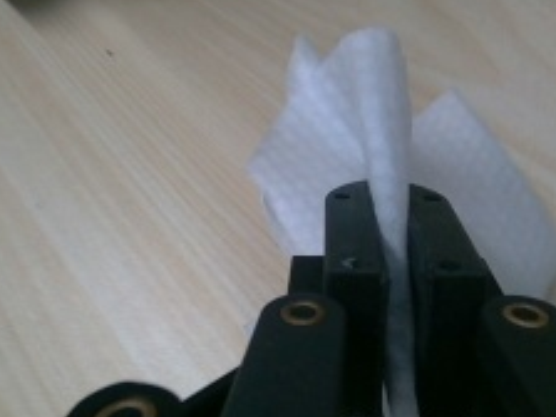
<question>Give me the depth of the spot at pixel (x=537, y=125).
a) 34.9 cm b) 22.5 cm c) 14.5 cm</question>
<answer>c</answer>
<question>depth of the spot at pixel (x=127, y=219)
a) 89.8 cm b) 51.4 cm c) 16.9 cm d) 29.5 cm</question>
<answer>c</answer>
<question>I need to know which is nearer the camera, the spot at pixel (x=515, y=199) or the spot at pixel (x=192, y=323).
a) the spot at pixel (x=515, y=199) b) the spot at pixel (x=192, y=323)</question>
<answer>a</answer>
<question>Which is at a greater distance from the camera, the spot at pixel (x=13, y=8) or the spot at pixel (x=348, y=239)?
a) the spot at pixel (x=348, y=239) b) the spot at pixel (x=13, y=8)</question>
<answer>b</answer>
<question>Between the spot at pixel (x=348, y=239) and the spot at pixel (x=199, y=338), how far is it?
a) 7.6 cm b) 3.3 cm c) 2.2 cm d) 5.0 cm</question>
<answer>a</answer>
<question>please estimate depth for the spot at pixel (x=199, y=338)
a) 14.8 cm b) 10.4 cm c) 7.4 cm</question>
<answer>a</answer>
